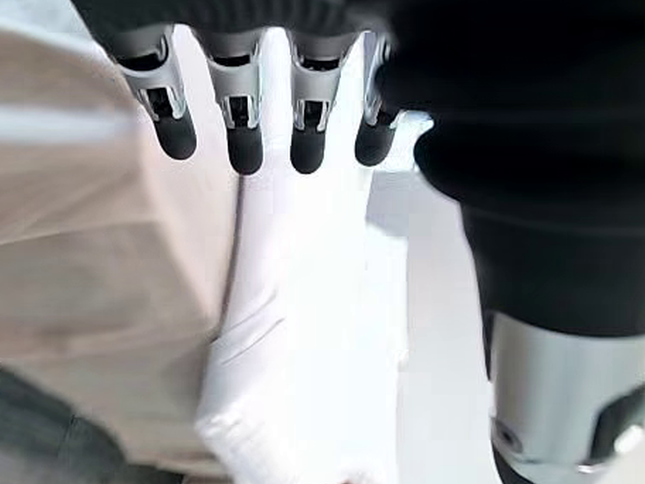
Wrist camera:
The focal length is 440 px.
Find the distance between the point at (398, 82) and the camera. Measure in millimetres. 66 mm
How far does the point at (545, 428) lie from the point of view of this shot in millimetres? 79 mm
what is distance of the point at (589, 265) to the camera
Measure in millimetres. 62 mm
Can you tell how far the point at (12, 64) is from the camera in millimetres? 299 mm
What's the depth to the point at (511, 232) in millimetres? 66 mm
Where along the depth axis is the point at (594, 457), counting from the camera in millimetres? 80 mm
